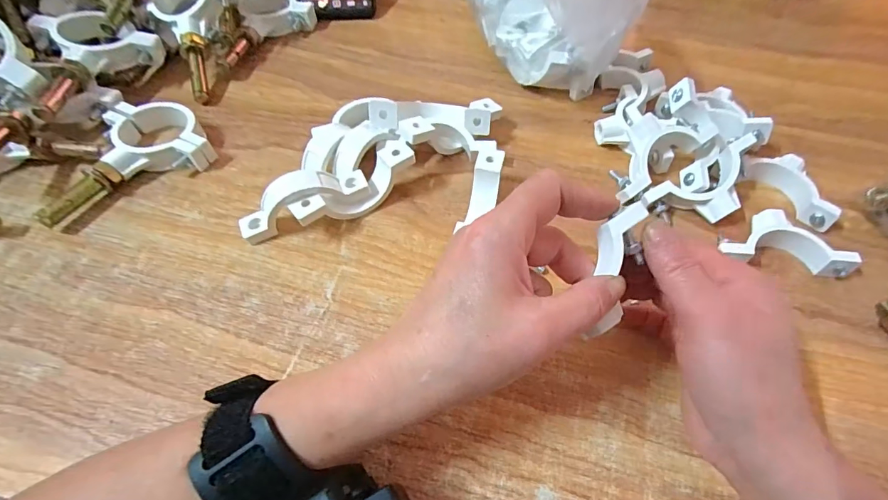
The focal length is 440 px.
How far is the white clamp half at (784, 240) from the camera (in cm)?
29.7
